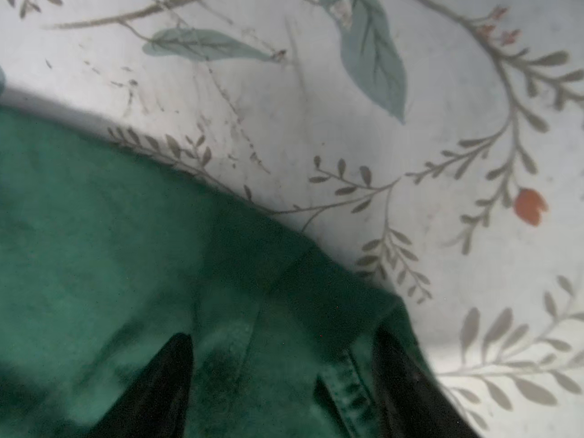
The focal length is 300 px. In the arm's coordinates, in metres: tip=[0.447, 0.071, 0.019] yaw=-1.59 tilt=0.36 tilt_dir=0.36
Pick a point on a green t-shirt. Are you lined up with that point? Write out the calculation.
Green t-shirt: at (50, 253)
Where the gripper would land: (283, 333)
Gap right in the picture ≈ -0.080 m
Gap up in the picture ≈ 0.024 m
Picture right, in the arm's axes = (cos(yaw), sin(yaw)) = (cos(-1.59), sin(-1.59)) = (-0.019, -1.000)
Picture up, in the arm's axes = (-sin(yaw), cos(yaw)) = (1.000, -0.019)
Move = gap right · picture right + gap up · picture up = -0.080 · (-0.019, -1.000) + 0.024 · (1.000, -0.019) = (0.026, 0.080) m
Target = tip + move = (0.447, 0.071) + (0.026, 0.080) = (0.473, 0.151) m
Length of the move = √(0.026² + 0.080²) = 0.084 m
Lined up (within 0.02 m)? 0.084 ≥ 0.02, so no
